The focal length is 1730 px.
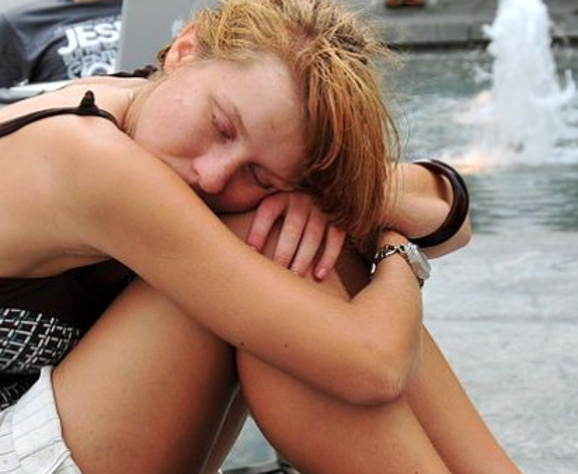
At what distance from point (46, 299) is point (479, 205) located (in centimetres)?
524

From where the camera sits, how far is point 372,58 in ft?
8.00

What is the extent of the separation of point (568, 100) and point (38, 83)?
19.3ft

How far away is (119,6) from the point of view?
16.5ft

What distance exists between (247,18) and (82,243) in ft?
1.28

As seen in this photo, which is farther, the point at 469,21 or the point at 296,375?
the point at 469,21

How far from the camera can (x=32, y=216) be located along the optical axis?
2342 millimetres

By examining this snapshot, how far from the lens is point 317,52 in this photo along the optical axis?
7.74ft

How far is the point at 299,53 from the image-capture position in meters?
2.36

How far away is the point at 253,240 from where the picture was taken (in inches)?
94.4

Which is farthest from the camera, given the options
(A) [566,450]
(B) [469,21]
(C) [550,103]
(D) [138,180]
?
(B) [469,21]

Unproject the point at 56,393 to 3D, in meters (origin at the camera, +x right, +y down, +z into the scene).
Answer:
(-0.32, 0.22, 2.38)

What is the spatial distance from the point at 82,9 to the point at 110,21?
10 cm

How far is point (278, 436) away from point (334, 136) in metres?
0.42

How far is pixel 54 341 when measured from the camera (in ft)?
8.08

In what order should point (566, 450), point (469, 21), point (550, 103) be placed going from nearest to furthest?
point (566, 450)
point (550, 103)
point (469, 21)

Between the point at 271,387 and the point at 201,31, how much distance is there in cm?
52

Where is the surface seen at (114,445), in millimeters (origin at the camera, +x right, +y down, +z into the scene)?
(-238, 284, 2345)

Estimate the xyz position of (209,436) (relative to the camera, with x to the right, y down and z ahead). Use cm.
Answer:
(-11, 28, 243)

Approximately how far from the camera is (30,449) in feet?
7.67

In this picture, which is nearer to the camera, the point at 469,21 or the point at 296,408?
the point at 296,408

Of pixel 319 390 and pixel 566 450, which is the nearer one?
pixel 319 390

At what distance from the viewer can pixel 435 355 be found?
8.68 ft
